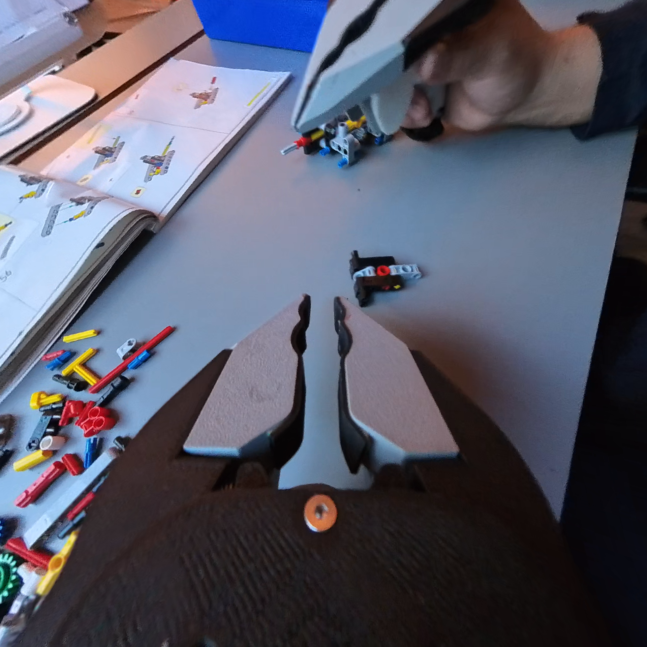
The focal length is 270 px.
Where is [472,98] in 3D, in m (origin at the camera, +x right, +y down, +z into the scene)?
(0.111, -0.167, 0.202)

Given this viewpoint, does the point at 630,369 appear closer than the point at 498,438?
No

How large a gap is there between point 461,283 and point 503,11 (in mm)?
166

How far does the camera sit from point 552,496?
0.130 metres

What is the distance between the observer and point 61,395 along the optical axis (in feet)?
0.586

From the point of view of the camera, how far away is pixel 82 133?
1.107ft

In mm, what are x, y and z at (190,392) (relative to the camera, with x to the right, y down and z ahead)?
(-39, 20, 79)

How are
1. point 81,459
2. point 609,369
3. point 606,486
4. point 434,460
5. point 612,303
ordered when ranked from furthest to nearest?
1. point 612,303
2. point 609,369
3. point 606,486
4. point 81,459
5. point 434,460

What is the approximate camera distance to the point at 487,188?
22.2cm

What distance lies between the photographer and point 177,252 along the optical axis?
23.0 cm

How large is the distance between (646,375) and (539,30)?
25.2 centimetres

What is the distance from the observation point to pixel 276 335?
0.102 m

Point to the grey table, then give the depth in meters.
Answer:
(455, 210), 0.216 meters

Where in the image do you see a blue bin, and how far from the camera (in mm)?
(262, 21), 361 mm

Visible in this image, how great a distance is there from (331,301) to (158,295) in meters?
0.136

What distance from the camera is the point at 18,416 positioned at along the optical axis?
0.587 ft

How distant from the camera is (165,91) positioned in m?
0.354

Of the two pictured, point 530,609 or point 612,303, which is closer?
point 530,609

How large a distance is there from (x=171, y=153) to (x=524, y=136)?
34.4 cm

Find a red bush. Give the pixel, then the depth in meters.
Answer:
[383,270], 0.185 meters

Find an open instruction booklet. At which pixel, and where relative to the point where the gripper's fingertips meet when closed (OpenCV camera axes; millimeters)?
(140, 140), offset (-205, -190, 152)
